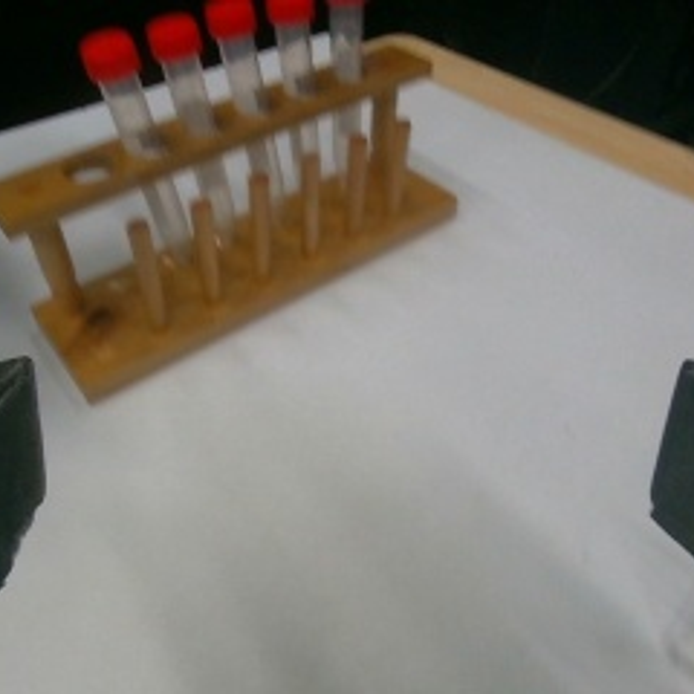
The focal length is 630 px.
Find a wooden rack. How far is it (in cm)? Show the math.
Position in the image: (122, 322)
Opposite edges: (49, 289), (410, 126)
Apparent span = sqrt((410 - 49)^2 + (289 - 126)^2) = 396 px
True span: about 19.7 cm
Distance from the camera = focal length * true span / apparent span = 630 * 19.7 / 396 = 31.3 cm
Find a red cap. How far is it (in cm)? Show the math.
Position in the image: (105, 47)
Opposite edges: (82, 63), (134, 46)
Apparent span = sqrt((134 - 82)^2 + (63 - 46)^2) = 55 px
True span: about 2.1 cm
Distance from the camera = focal length * true span / apparent span = 630 * 2.1 / 55 = 24.1 cm
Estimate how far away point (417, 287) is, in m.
0.34
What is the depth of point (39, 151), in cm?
46.8
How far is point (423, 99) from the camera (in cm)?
49.8
